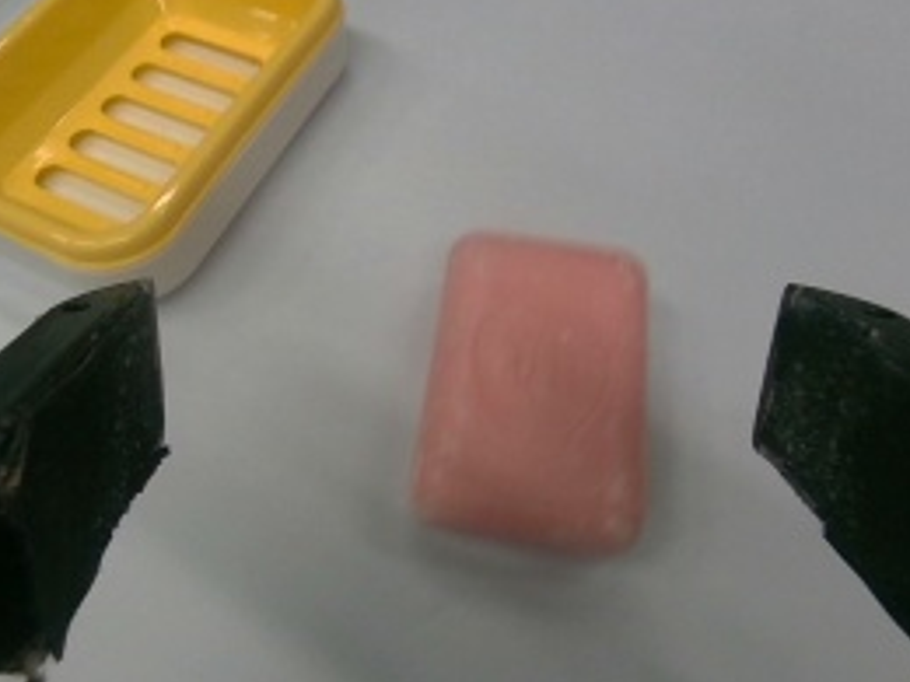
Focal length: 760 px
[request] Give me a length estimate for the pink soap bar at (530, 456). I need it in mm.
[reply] around 76 mm
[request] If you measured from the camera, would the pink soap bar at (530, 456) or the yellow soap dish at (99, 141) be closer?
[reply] the pink soap bar
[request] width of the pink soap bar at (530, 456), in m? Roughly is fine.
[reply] around 0.05 m
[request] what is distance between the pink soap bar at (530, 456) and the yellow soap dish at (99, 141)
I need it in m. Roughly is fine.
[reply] around 0.17 m
